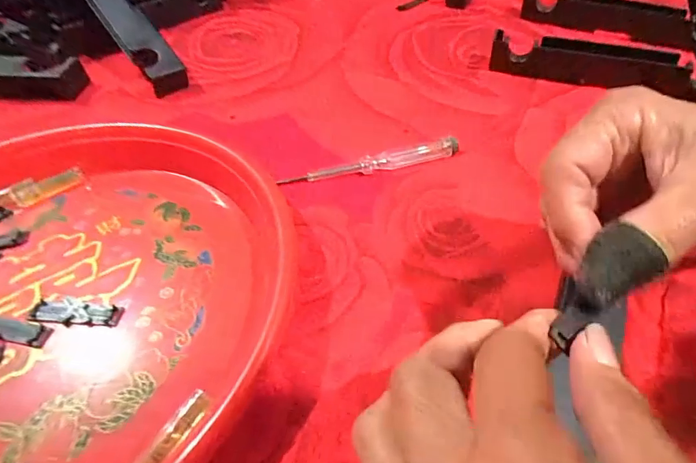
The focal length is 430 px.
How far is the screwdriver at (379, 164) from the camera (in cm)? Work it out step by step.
Edges: (278, 185), (459, 145)
True size parallel to the image plane ~ 13.1 cm
Apparent size = sqrt((459 - 278)**2 + (185 - 145)**2) = 185 px
Depth = focal length * true size / apparent size = 430 * 13.1 / 185 = 30.4 cm
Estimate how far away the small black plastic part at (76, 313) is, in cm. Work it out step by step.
Edges: (33, 306), (120, 318)
True size parallel to the image plane ~ 4.5 cm
Apparent size = sqrt((120 - 33)**2 + (318 - 306)**2) = 88 px
Depth = focal length * true size / apparent size = 430 * 4.5 / 88 = 22.0 cm
